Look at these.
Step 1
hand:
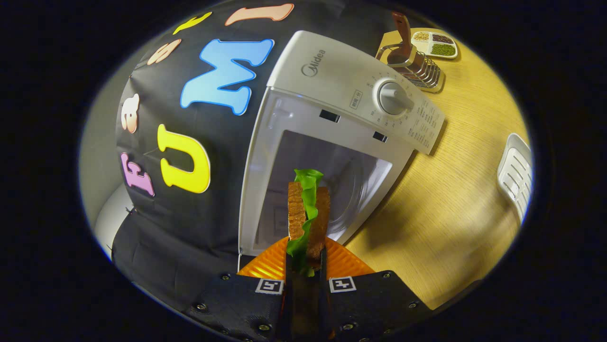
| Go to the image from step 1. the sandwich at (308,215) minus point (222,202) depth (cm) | -45 |
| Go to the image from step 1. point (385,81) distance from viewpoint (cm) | 10 |
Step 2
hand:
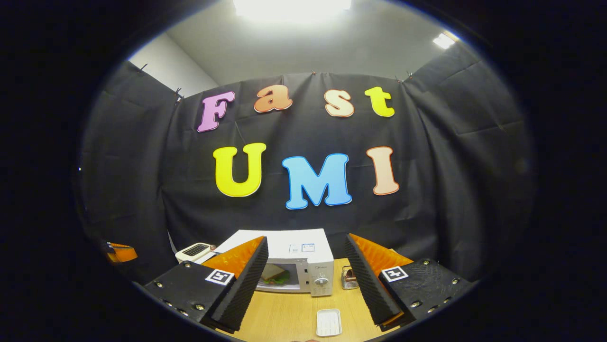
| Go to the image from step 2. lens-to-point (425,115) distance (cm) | 69 |
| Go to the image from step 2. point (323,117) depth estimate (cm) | 80 |
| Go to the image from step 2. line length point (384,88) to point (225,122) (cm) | 112 |
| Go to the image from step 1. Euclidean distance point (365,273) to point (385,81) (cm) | 18 |
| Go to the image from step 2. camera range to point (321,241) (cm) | 52 |
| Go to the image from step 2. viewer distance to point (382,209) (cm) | 74 |
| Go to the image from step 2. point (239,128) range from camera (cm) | 76 |
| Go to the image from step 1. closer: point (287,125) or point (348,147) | point (287,125) |
